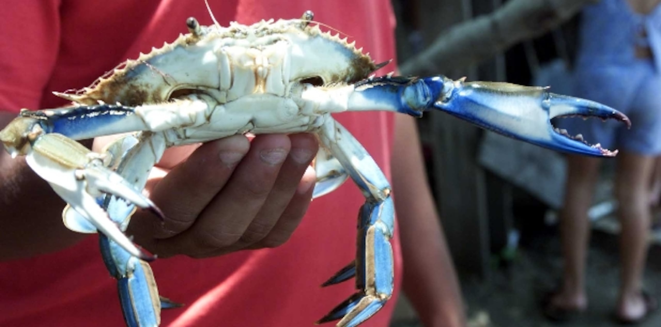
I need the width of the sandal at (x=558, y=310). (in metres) 0.09
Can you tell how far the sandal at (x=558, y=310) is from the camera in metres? 2.86
